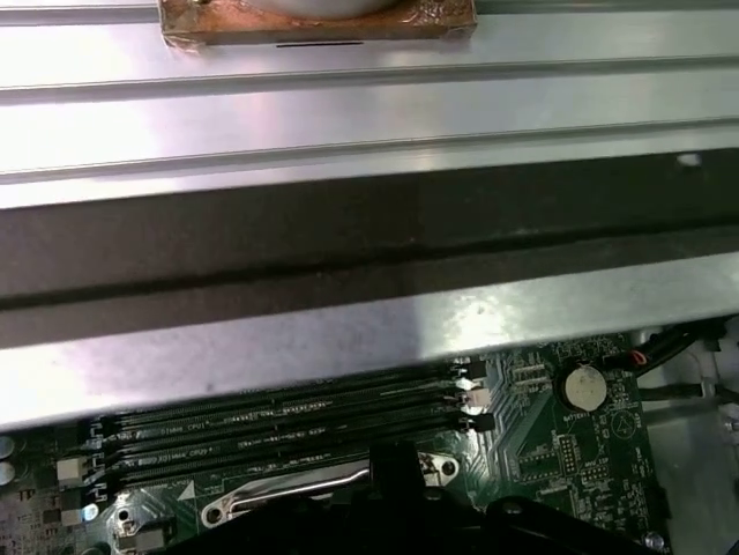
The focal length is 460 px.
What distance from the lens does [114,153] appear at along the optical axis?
8.36 inches

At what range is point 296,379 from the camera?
0.04 meters

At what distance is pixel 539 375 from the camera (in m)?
0.20

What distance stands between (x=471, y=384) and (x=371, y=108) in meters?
0.15

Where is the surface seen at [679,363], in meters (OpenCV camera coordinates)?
(0.161, 0.042, 0.234)

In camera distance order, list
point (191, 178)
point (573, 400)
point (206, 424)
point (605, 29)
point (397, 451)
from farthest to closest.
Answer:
point (605, 29) > point (191, 178) > point (573, 400) > point (206, 424) > point (397, 451)

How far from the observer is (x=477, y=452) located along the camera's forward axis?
193 millimetres

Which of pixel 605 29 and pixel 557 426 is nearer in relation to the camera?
pixel 557 426

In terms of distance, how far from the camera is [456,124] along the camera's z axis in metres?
0.24

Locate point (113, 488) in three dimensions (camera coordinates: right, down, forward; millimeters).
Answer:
(-93, 76, 167)

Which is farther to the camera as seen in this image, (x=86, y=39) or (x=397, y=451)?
(x=86, y=39)

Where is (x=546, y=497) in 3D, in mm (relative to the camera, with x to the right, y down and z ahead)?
(77, 92, 195)

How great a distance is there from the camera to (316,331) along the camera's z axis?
0.04 m

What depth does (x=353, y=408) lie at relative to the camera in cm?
18.5

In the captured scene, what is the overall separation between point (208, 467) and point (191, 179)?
129 millimetres

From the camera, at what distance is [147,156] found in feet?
0.70

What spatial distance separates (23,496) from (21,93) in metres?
0.17

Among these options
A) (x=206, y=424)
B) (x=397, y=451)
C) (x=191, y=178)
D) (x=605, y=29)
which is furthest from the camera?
(x=605, y=29)

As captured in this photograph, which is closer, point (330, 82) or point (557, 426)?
point (557, 426)

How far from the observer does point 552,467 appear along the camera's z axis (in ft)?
0.65

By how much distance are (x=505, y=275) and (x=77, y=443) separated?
168 millimetres

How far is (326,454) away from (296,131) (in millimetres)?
152
